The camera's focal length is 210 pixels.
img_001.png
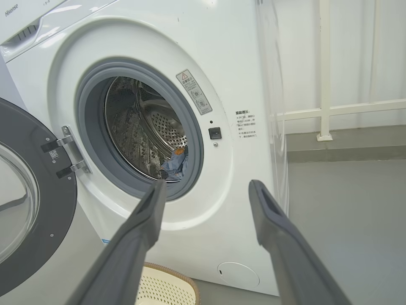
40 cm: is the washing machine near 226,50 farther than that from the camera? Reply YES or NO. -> NO
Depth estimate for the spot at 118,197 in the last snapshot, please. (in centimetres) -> 54.5
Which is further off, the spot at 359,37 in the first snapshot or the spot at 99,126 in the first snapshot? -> spot at 359,37 in the first snapshot
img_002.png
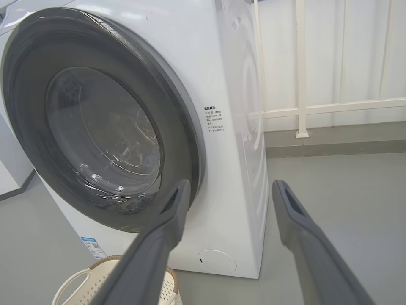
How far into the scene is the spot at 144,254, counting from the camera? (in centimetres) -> 6.7
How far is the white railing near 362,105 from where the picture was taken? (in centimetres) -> 91.5
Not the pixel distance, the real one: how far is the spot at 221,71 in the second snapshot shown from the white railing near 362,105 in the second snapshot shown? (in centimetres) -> 96.5
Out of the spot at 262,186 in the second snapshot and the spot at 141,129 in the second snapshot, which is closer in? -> spot at 141,129 in the second snapshot
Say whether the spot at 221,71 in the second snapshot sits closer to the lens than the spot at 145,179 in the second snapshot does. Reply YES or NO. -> YES
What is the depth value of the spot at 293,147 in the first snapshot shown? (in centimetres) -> 100.6
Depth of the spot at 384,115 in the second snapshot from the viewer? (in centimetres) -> 95.6
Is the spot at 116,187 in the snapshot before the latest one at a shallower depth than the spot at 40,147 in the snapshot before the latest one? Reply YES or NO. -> NO
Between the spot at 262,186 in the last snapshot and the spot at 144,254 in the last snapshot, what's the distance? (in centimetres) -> 59.3
